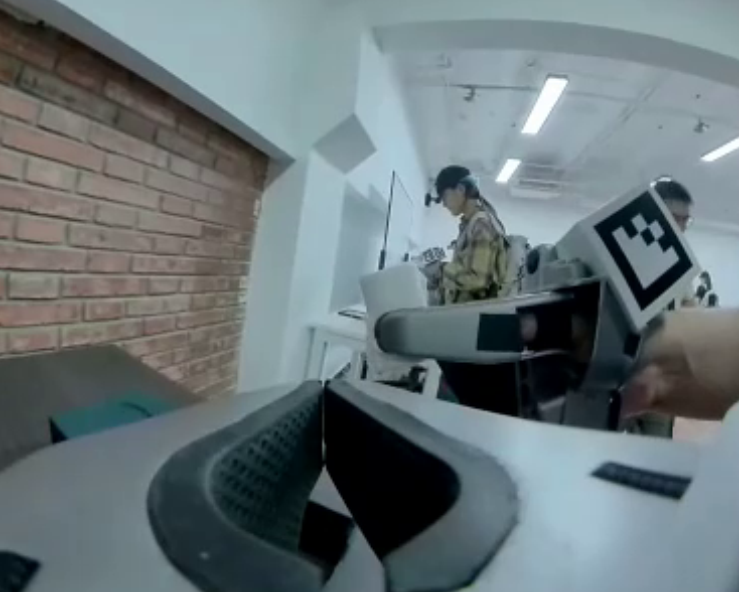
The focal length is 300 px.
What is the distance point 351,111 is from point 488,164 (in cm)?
447.4

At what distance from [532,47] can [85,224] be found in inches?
72.50

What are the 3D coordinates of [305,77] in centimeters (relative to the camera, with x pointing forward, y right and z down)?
(98.7, -23.7, -86.3)

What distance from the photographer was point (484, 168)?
4.716 m

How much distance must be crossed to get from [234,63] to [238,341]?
1004mm

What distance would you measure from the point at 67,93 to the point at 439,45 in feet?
4.932

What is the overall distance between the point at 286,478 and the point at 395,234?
233.9cm

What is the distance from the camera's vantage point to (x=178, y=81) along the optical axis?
49.9 centimetres

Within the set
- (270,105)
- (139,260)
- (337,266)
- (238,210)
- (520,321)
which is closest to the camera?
(520,321)

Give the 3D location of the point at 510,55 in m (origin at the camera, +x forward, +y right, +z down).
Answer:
(2.212, 1.421, -2.149)

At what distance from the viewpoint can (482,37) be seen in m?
1.057

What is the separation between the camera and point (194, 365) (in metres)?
0.943

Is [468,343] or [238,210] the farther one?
[238,210]

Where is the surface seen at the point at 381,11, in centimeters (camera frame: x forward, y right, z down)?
(100.9, 10.4, -126.5)

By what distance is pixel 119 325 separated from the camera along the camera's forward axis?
63.5 cm

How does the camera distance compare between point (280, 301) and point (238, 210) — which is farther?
point (280, 301)

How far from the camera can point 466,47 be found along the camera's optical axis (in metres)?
1.142

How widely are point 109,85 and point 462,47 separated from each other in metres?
1.473

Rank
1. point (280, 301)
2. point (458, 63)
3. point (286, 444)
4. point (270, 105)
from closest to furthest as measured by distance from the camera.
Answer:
point (286, 444), point (270, 105), point (280, 301), point (458, 63)

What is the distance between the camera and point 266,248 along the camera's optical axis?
1.127 metres

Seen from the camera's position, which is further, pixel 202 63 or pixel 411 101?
pixel 411 101

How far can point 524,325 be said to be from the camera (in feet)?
0.515

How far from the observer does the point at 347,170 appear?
1.383 m
